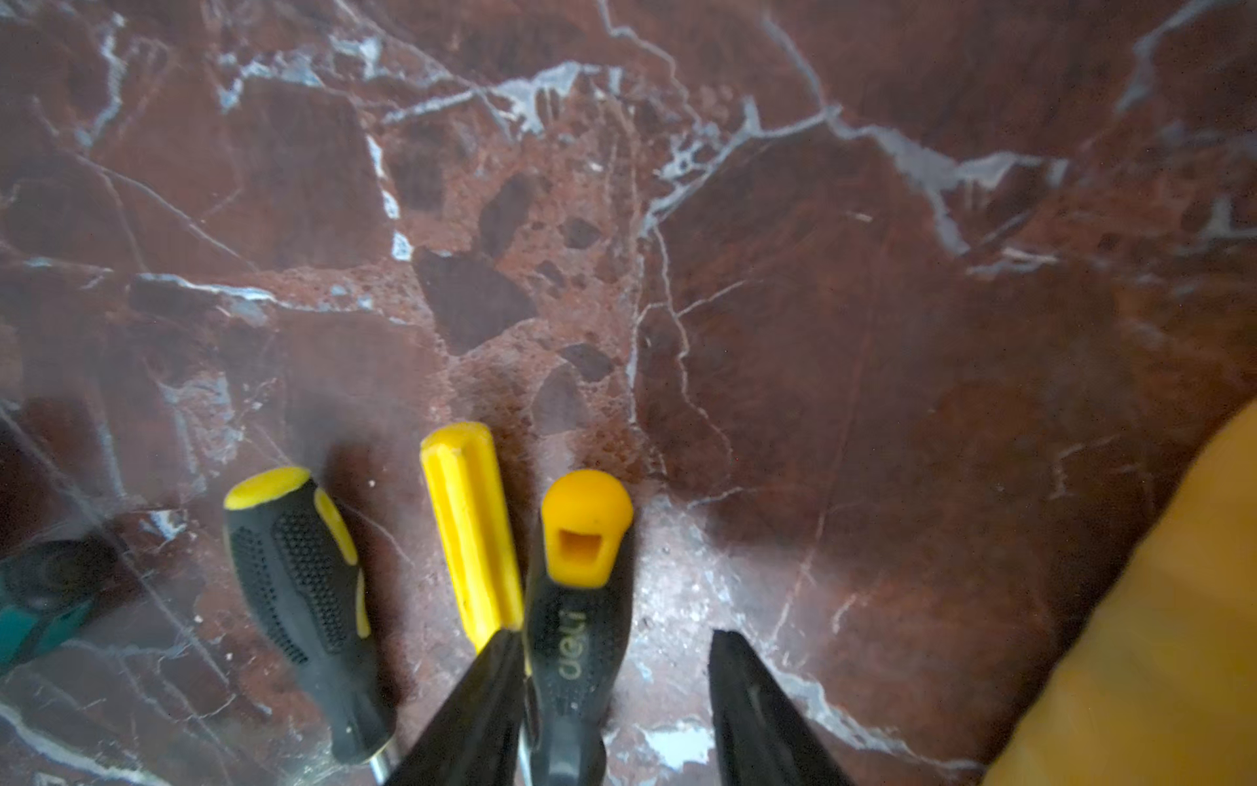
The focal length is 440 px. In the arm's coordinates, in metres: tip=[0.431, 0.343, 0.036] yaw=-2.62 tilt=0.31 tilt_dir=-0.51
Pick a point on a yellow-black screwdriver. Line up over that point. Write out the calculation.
Yellow-black screwdriver: at (290, 544)
Spot straight below the gripper: (618, 645)
Gap right in the image: about -0.080 m
Gap up in the image: about 0.014 m
Image right, in the arm's axes = (cos(yaw), sin(yaw)) = (cos(-2.62), sin(-2.62)) = (-0.867, -0.498)
Image up, in the arm's axes = (-sin(yaw), cos(yaw)) = (0.498, -0.867)
Move = gap right * image right + gap up * image up = -0.080 * (-0.867, -0.498) + 0.014 * (0.498, -0.867) = (0.076, 0.028) m
New position = tip + move = (0.431, 0.343) + (0.076, 0.028) = (0.507, 0.371) m
Distance to move = sqrt(0.076^2 + 0.028^2) = 0.081 m
Lined up before the move (within 0.02 m)? 0.081 >= 0.02, so no
